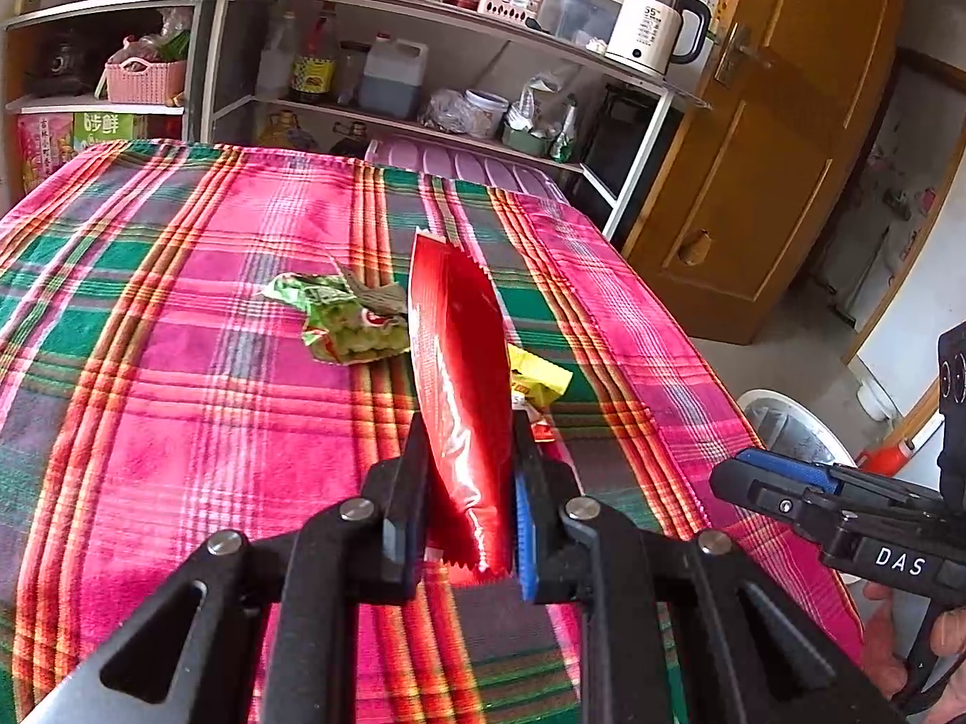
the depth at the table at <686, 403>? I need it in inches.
approximately 10.8 inches

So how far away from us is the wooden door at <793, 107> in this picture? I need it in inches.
approximately 35.8 inches

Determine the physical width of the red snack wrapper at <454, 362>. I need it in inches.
approximately 0.9 inches

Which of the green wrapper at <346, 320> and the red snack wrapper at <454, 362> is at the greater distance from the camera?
the green wrapper

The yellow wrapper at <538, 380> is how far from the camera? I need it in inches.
approximately 8.3 inches

